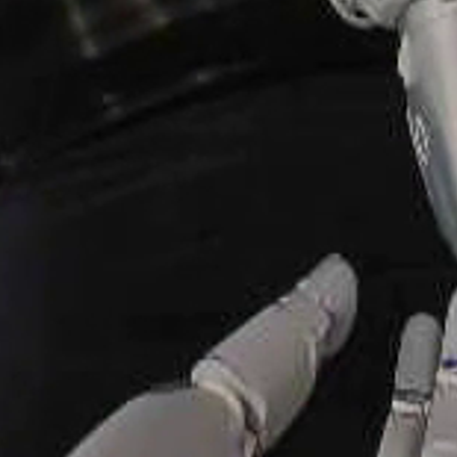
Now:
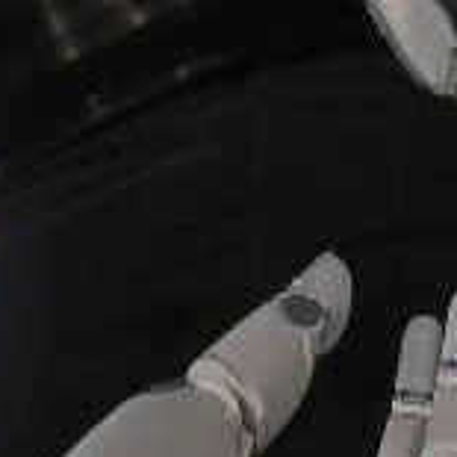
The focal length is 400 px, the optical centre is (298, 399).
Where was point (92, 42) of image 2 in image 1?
[113, 41]
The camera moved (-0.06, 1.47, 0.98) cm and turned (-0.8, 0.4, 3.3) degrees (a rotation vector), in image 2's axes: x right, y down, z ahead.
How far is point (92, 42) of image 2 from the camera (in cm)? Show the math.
In image 1: (113, 41)
Lens distortion: too large to triangulate
Depth by eye ≈ 115.0 cm
